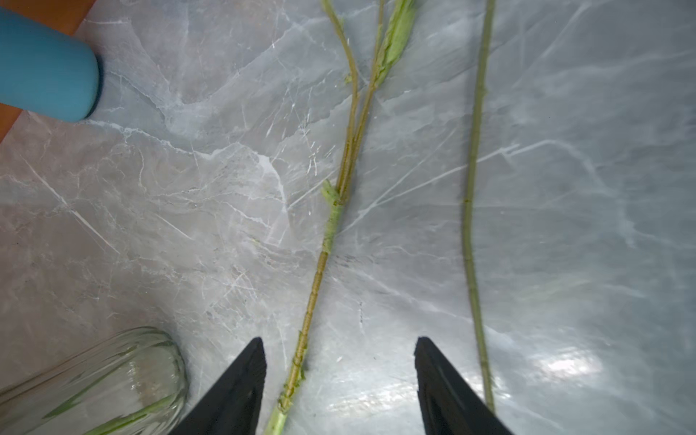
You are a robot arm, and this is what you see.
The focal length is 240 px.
Q: What distance is point [498, 127] from the camera at? A rough figure will do.
A: about 139 millimeters
Q: For this image, is the camera closer to the sprig at [320, 271] or not, when compared with point [464, 127]? Reply YES or NO.
A: NO
Q: Need depth of point [595, 402] from the camera. A rough figure will do.
A: about 119 millimeters
